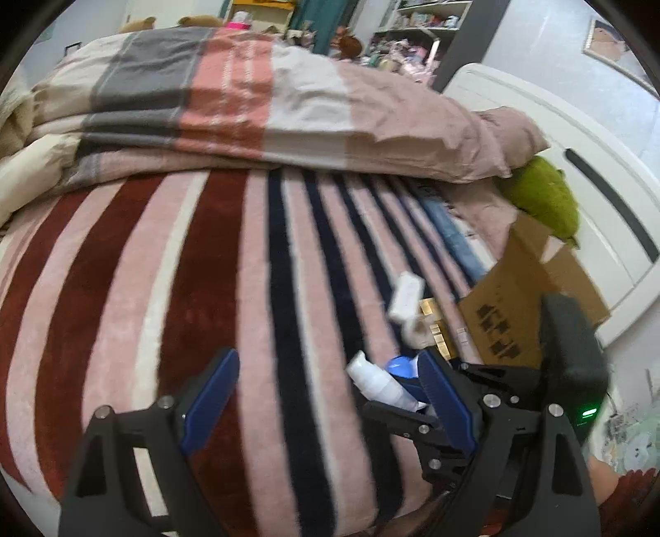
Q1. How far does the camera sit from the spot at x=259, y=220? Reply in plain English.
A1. The camera is 338 mm from the spot at x=259, y=220.

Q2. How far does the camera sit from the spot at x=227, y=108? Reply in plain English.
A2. The camera is 339 mm from the spot at x=227, y=108.

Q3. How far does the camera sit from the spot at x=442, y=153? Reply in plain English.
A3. The camera is 493 mm from the spot at x=442, y=153.

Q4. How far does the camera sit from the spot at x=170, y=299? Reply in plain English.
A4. The camera is 217 mm from the spot at x=170, y=299.

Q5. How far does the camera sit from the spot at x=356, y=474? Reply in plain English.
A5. The camera is 169 mm from the spot at x=356, y=474.

